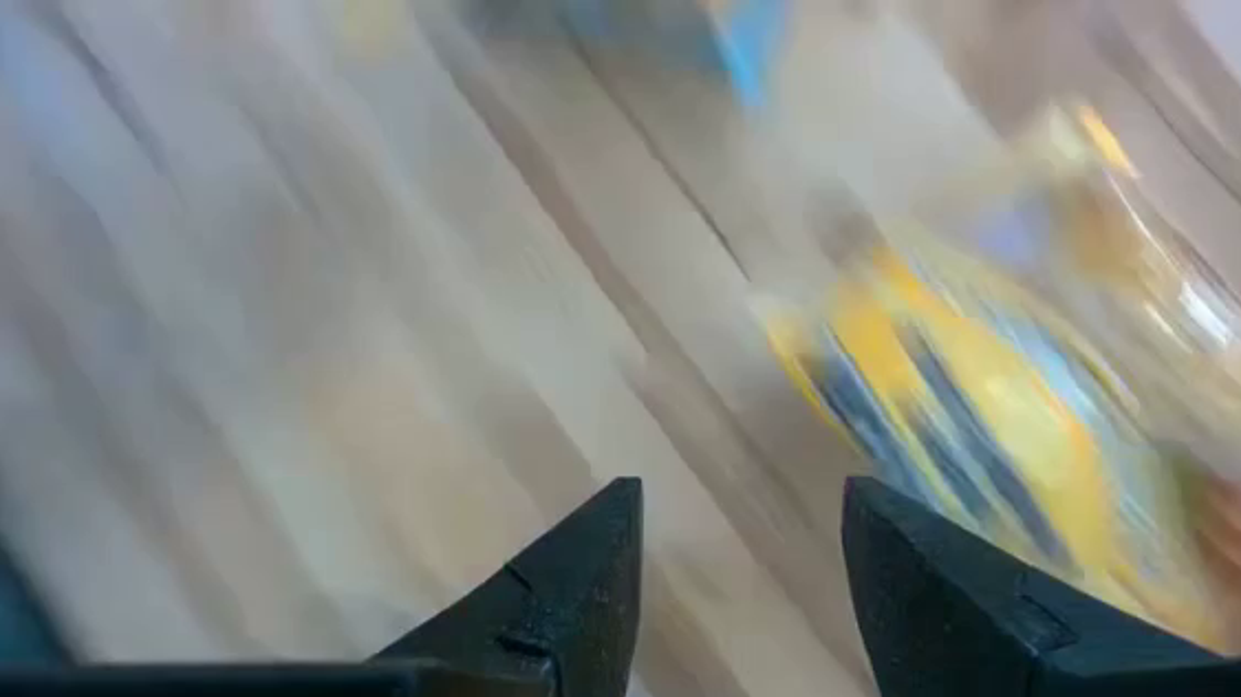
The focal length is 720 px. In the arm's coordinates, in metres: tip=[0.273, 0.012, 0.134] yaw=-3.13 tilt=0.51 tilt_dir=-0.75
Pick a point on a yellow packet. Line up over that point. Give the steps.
Yellow packet: pixel (1006, 442)
Spot straight below the gripper: (859, 458)
Gap right in the picture ≈ 0.037 m
Gap up in the picture ≈ 0.007 m
Picture right, in the arm's axes = (cos(yaw), sin(yaw)) = (cos(-3.13), sin(-3.13)) = (-1.000, -0.012)
Picture up, in the arm's axes = (-sin(yaw), cos(yaw)) = (0.012, -1.000)
Move = gap right · picture right + gap up · picture up = 0.037 · (-1.000, -0.012) + 0.007 · (0.012, -1.000) = (-0.037, -0.007) m
Goal = tip + move = (0.273, 0.012) + (-0.037, -0.007) = (0.236, 0.005) m
Distance to move = √((-0.037)² + (-0.007)²) = 0.038 m
Lined up before the move (within 0.02 m)? 0.038 ≥ 0.02, so no
